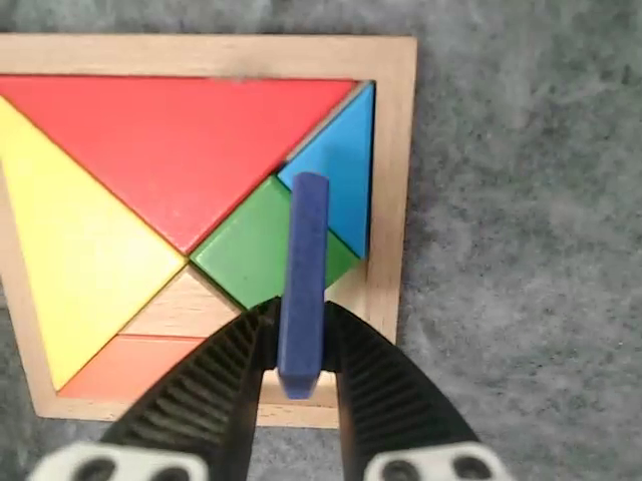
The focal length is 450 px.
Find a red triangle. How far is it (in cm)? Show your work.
Position in the image: (192, 131)
Opposite edges: (175, 246), (178, 78)
Size in the image = √((178 - 175)² + (246 - 78)²) = 168 px
Real size ≈ 4.7 cm
Depth = focal length · real size / size in the image = 450 · 4.7 / 168 = 12.6 cm
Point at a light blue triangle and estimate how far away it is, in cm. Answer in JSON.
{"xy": [346, 170], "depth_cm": 12.5}
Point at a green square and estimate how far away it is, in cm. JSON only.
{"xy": [252, 252], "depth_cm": 13.3}
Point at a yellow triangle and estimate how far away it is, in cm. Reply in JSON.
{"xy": [81, 261], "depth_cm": 13.7}
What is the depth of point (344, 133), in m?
0.122
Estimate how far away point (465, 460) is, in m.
0.075
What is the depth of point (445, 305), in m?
0.148
